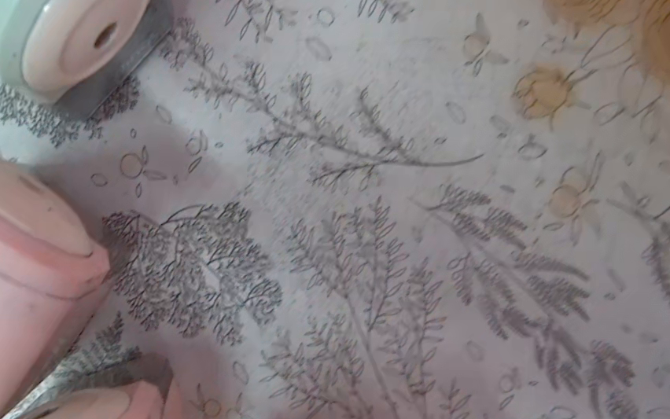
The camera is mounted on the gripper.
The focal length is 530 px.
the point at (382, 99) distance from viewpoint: 217 mm.
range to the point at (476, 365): 224 mm.
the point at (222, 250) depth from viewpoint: 204 mm.
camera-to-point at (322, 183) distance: 212 mm.
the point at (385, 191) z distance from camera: 217 mm.
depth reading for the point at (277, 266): 208 mm.
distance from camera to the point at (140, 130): 198 mm.
